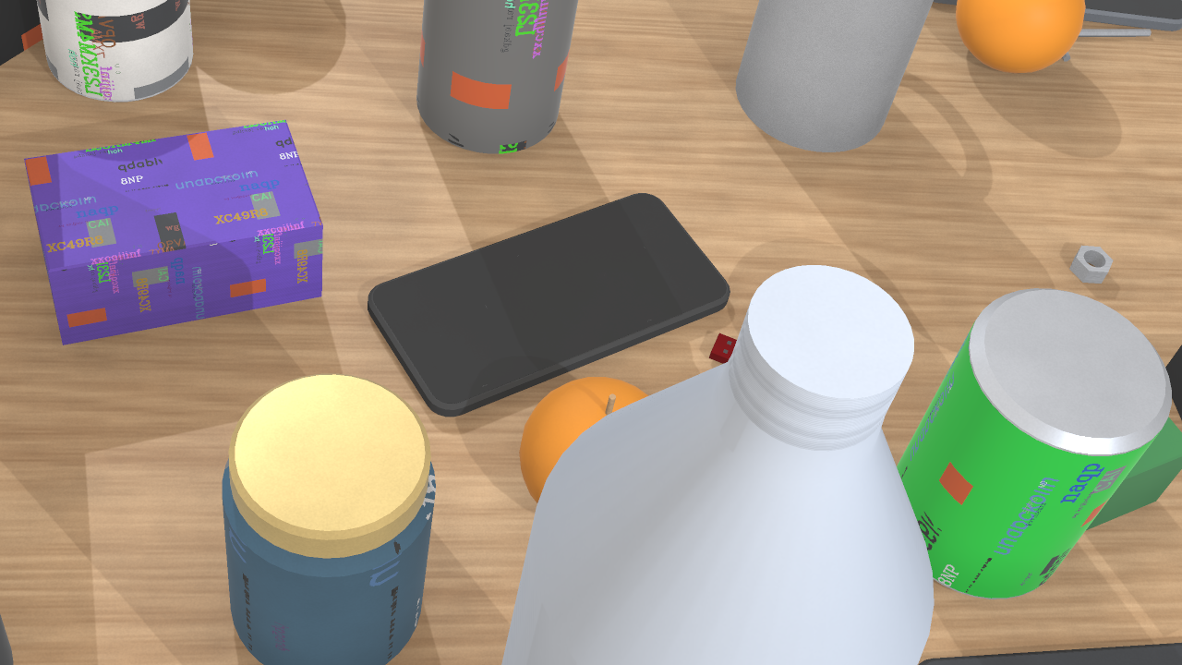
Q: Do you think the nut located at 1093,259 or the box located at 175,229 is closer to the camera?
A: the box
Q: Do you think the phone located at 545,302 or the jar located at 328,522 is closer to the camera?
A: the jar
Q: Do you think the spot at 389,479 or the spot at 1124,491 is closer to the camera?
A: the spot at 389,479
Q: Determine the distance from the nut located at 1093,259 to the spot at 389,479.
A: ~39.9 centimeters
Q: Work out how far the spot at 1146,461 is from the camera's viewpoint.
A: ~61.5 centimeters
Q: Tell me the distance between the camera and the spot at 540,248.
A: ~68.1 centimeters
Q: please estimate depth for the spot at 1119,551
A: ~63.5 centimeters
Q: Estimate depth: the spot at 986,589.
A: ~60.1 centimeters
